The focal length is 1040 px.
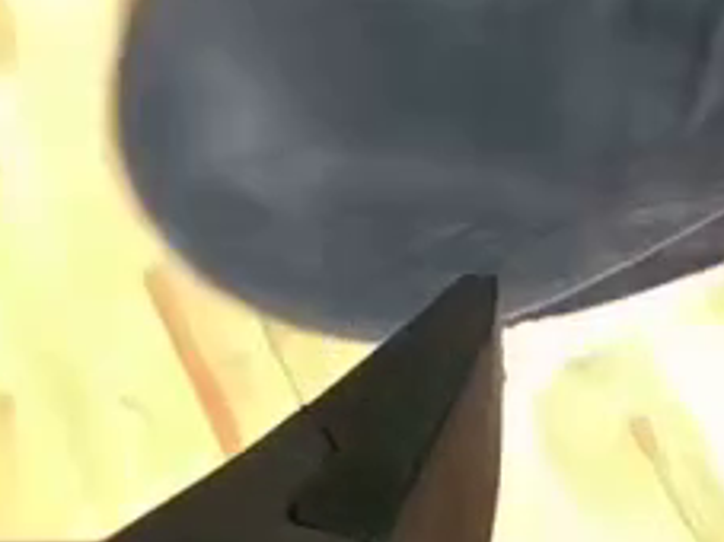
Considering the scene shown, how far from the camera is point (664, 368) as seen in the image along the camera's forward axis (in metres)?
0.420

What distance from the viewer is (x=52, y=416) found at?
0.537 m

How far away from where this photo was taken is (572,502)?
1.442 feet

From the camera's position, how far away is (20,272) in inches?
21.42

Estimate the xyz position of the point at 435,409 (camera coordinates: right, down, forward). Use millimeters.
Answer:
(6, 10, 77)

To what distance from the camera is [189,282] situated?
0.503 metres

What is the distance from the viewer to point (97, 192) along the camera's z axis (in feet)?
1.725

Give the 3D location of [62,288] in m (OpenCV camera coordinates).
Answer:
(-0.138, 0.006, 0.534)

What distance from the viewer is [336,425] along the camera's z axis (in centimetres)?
7.5

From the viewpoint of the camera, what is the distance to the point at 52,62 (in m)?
0.536

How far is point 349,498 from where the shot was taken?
66mm
